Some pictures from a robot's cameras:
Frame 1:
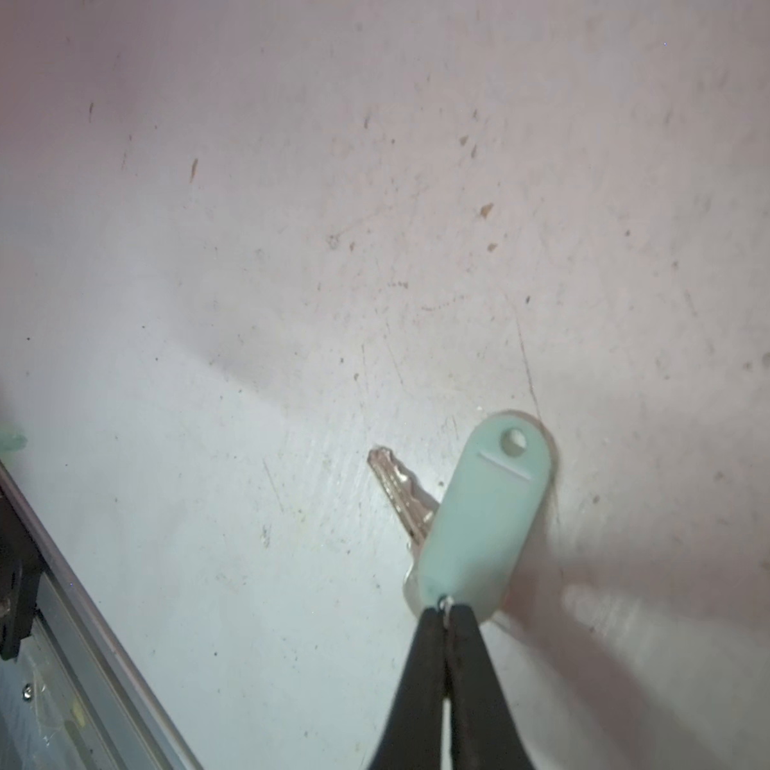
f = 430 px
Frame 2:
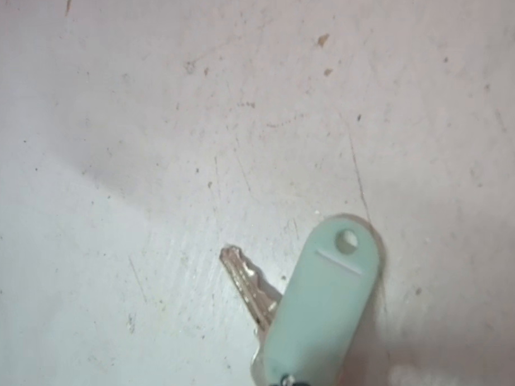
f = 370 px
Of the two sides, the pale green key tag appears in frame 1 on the right.
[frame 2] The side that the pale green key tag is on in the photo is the right.
